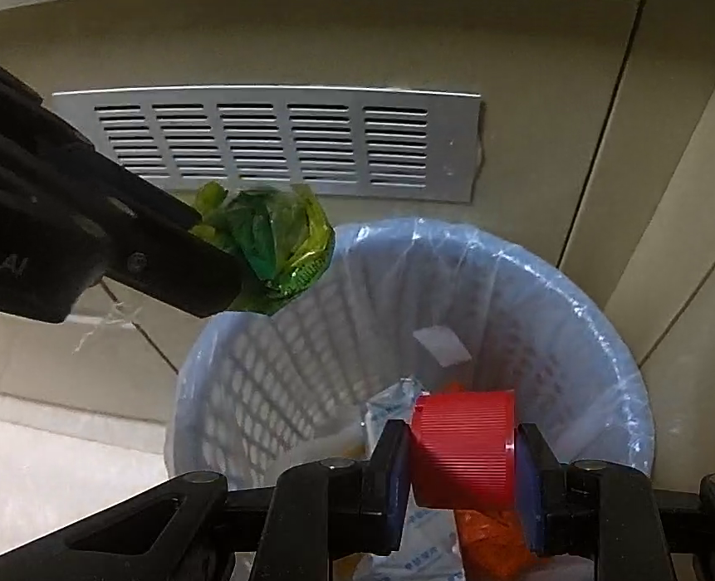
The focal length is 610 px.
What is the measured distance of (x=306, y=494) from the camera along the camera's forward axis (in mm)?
88

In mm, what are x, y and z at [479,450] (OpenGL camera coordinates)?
(26, -36, -132)

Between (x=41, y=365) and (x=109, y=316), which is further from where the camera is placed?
(x=41, y=365)

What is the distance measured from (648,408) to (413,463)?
20.4 cm

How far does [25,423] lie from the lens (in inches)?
37.05

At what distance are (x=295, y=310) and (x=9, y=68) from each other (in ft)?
0.726

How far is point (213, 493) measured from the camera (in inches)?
3.46

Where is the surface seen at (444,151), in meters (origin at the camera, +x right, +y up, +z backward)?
(0.042, 0.069, -0.299)

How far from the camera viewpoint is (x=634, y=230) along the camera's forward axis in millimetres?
326

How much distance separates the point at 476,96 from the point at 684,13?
100 millimetres

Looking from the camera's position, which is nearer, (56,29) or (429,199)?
(56,29)

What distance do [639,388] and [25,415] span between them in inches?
38.96

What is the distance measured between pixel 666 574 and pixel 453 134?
0.252 m

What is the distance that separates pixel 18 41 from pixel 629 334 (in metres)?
0.383

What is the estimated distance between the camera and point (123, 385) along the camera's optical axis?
75.1cm

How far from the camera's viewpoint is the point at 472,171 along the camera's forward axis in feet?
1.012

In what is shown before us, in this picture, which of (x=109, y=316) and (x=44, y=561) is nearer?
(x=44, y=561)

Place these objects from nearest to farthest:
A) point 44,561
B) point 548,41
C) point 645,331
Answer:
point 44,561, point 548,41, point 645,331

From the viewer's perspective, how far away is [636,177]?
0.948ft

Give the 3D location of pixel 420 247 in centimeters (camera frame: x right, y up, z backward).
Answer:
(3.6, 2.4, -35.2)

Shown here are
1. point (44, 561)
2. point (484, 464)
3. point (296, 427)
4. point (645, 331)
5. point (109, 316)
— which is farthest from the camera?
point (109, 316)

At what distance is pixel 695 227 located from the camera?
0.823 ft

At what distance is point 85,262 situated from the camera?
0.102 m
